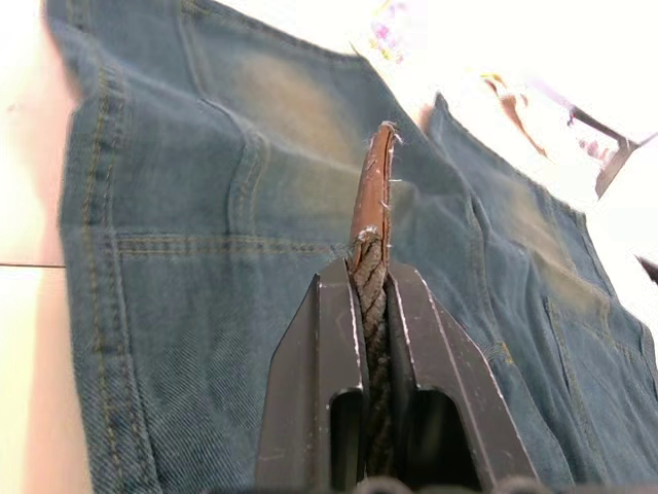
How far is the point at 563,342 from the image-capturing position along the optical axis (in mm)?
315

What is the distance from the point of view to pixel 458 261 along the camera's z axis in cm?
29.3

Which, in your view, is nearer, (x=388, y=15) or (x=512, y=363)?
(x=512, y=363)

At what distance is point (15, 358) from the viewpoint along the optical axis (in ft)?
0.445

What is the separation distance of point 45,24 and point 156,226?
14.3cm

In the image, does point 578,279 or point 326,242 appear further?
point 578,279

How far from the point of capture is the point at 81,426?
0.441ft

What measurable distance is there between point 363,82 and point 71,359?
33.7cm

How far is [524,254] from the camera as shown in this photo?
359 mm

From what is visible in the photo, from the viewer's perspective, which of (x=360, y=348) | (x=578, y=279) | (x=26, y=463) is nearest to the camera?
(x=360, y=348)

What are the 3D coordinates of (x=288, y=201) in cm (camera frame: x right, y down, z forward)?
(-2.3, -2.5, 23.4)

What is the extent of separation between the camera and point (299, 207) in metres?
0.238

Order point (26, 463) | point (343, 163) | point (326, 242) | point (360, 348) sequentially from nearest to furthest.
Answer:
point (360, 348) → point (26, 463) → point (326, 242) → point (343, 163)

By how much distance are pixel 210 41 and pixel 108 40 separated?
8.0cm

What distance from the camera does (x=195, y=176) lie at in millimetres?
201

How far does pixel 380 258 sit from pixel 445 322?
0.018 meters

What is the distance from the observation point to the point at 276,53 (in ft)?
1.122

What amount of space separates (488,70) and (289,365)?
0.741 meters

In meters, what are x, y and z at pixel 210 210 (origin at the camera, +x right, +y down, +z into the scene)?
(-0.058, -0.017, 0.198)

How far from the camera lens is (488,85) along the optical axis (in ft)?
2.183

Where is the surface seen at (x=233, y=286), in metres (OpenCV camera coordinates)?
(-0.043, 0.019, 0.185)

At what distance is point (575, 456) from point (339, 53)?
37.9 centimetres

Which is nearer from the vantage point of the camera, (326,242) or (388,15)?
(326,242)
